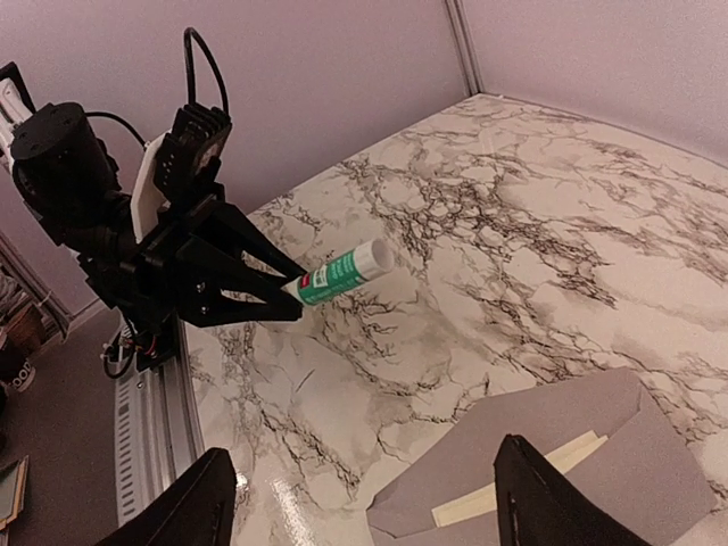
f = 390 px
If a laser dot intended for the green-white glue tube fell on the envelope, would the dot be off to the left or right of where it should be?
right
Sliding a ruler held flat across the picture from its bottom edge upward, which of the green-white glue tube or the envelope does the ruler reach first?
the envelope
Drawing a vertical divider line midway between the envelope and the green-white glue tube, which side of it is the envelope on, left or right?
right
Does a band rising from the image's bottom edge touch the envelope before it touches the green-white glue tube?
yes
